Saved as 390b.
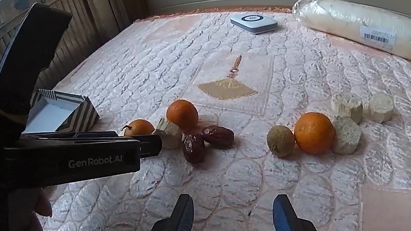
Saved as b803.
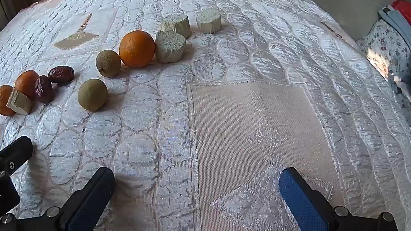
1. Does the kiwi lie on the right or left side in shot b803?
left
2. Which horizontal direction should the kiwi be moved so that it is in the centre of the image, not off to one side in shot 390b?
left
